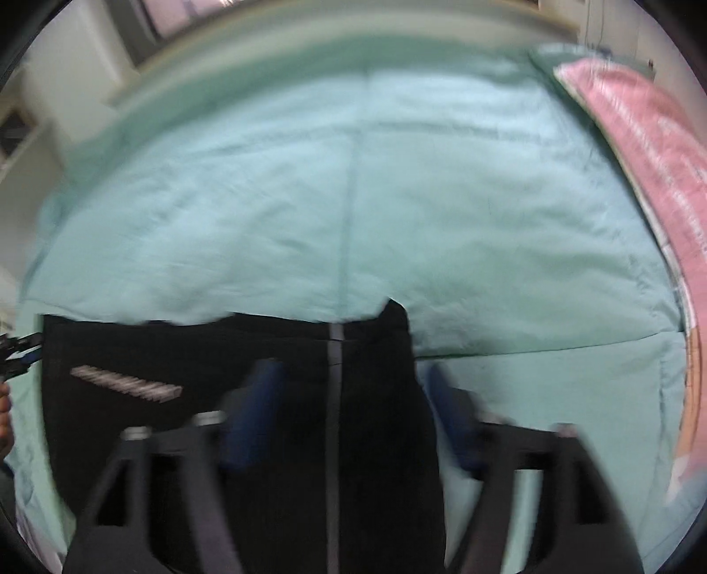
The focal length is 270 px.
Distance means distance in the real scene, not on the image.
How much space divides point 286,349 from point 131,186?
56.8 centimetres

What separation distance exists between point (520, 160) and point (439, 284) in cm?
23.8

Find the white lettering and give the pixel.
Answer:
(126,384)

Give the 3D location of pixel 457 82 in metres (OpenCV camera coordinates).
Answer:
(0.208, -0.419, 0.390)

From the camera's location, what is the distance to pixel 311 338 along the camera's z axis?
22.6 centimetres

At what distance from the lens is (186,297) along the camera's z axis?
0.908 ft

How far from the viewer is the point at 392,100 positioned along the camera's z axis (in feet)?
1.260

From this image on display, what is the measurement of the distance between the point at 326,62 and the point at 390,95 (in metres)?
0.246

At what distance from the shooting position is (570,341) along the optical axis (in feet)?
0.621

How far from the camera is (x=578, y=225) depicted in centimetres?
23.5

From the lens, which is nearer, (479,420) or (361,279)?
(479,420)

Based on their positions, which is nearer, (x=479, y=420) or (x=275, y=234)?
(x=479, y=420)

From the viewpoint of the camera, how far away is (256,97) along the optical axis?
1.558 ft

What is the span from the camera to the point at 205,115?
49.7 centimetres

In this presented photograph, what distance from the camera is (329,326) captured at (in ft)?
0.760

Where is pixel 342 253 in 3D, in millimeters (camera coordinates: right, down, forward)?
(-9, -40, 268)

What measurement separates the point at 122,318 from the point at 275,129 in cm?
39.3
